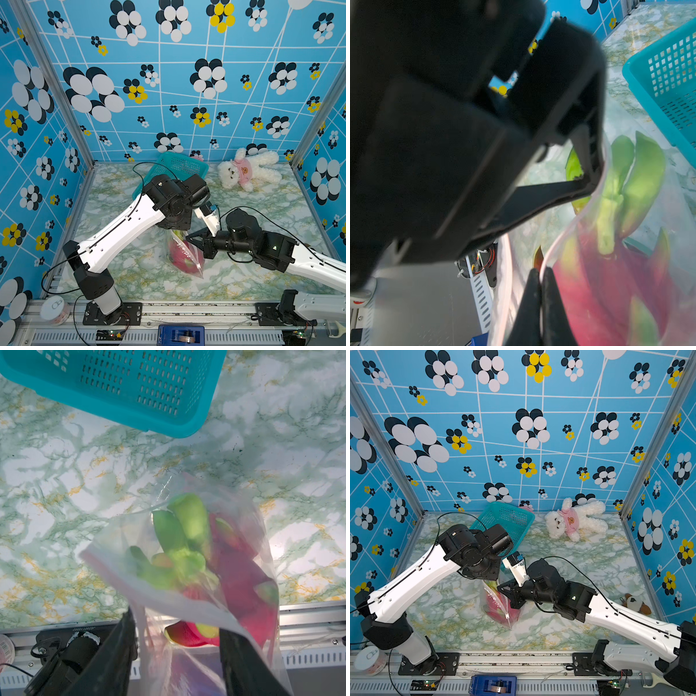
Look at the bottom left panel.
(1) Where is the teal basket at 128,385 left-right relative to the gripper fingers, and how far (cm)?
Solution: left by 7.4 centimetres
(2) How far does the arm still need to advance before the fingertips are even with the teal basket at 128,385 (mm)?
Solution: 304 millimetres
